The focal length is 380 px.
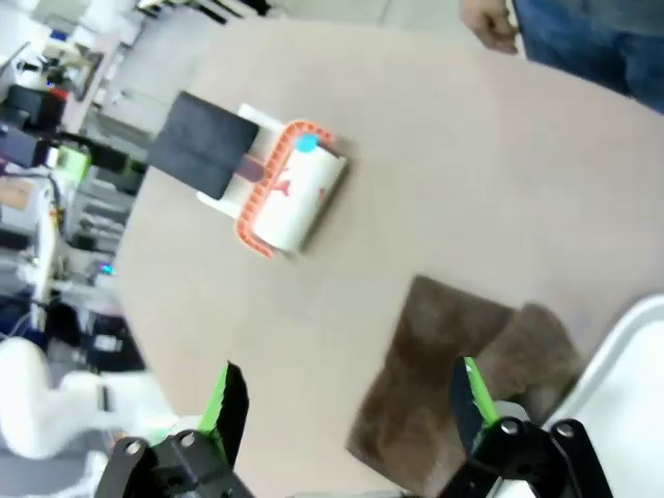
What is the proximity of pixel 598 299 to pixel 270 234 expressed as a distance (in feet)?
0.920

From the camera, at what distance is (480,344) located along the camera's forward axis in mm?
258

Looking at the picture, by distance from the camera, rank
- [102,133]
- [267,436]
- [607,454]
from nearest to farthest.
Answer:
[607,454] → [267,436] → [102,133]

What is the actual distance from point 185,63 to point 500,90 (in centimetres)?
298.1

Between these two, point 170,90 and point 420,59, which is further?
point 170,90

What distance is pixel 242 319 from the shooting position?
0.433 metres

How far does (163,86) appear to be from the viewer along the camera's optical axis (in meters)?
2.766

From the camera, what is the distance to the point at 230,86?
0.555 m

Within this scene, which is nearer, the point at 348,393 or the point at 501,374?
the point at 501,374

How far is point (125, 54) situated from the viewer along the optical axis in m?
4.089

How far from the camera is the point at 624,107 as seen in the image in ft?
0.709

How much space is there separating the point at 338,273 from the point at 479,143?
17.4cm

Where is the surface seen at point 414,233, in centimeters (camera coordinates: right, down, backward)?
(7.0, -1.9, -31.7)

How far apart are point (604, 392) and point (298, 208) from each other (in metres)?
0.296

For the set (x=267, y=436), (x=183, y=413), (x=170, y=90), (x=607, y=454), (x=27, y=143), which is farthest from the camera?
(x=170, y=90)

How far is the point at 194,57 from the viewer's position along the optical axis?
251.0 centimetres

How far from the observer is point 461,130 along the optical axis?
0.998ft

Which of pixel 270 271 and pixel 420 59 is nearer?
pixel 420 59

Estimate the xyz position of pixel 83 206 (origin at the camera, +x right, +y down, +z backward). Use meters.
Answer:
(-1.298, -0.256, -1.674)

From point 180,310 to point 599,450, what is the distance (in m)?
0.531

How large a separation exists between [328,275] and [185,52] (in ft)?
10.189

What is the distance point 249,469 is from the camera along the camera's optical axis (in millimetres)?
386

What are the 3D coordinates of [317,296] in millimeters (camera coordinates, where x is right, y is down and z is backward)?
(-14, 39, -369)
